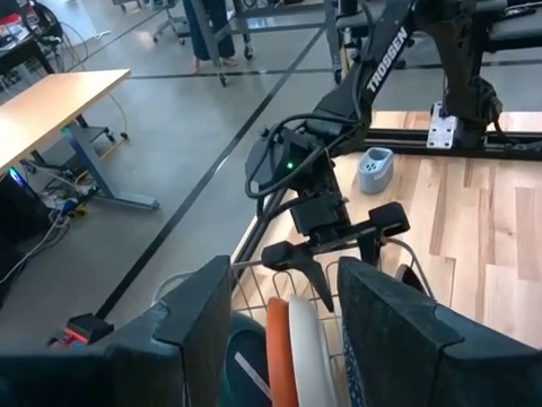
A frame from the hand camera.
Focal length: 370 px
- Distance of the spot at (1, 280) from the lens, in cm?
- About 194.6 cm
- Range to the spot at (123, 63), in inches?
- About 175.7 in
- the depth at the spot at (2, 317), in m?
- About 1.903 m
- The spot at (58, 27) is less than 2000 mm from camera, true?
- No
